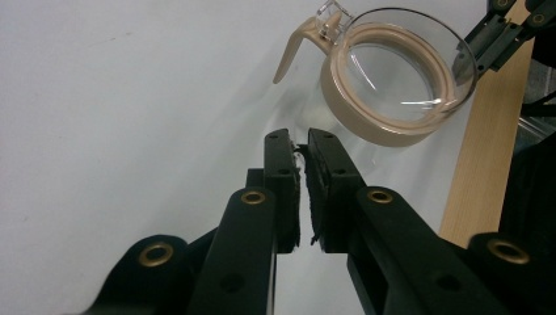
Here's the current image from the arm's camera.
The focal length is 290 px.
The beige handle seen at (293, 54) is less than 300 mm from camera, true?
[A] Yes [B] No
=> [A]
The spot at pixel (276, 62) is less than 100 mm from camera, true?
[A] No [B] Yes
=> [A]
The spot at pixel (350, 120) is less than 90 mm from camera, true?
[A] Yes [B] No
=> [B]
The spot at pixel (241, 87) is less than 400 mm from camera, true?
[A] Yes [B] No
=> [A]
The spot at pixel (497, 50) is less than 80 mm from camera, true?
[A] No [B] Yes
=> [A]
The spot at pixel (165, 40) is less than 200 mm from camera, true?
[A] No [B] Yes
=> [A]
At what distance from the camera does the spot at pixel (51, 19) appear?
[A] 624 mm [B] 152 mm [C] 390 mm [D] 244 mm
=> [D]
